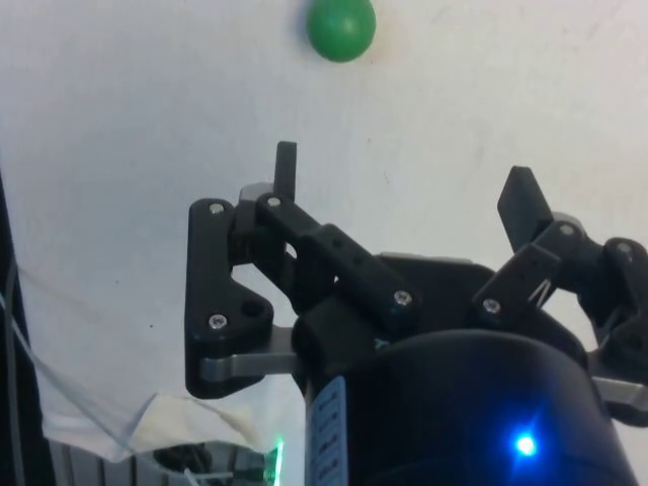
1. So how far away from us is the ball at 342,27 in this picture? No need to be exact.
The camera is 36 centimeters from the ball at 342,27.
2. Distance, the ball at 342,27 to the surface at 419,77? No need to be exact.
Approximately 8 centimeters.
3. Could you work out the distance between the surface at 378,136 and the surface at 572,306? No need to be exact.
About 25 centimeters.
